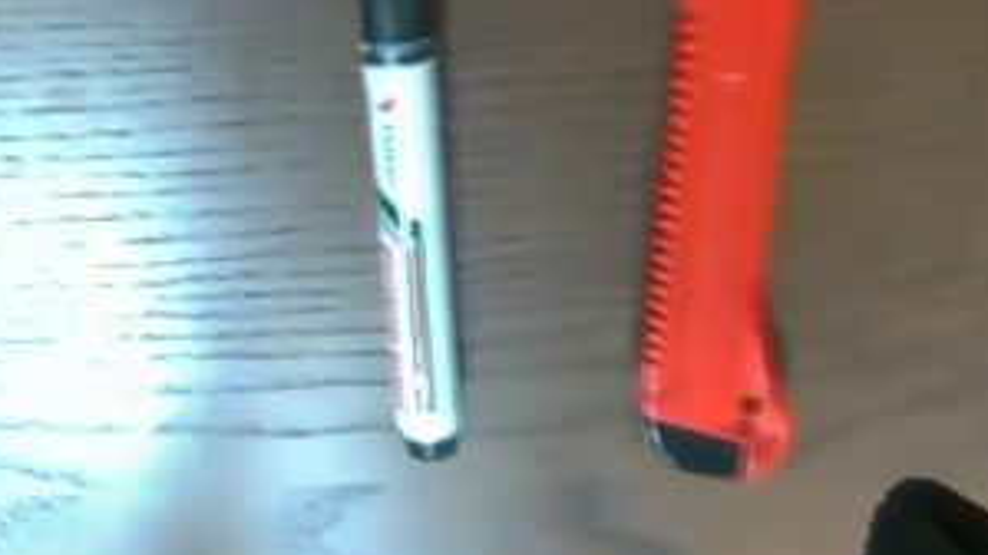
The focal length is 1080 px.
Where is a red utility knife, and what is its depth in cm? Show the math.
Pixel: (725, 163)
Edge pixels: (659, 151), (781, 156)
Size in the image = sqrt((781 - 659)^2 + (156 - 151)^2) = 122 px
Actual size: about 2.6 cm
Distance = focal length * actual size / size in the image = 1080 * 2.6 / 122 = 23.0 cm
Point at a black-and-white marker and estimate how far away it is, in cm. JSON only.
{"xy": [401, 163], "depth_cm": 22.4}
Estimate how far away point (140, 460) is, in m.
0.271
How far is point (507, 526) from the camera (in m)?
0.285
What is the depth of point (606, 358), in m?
0.264
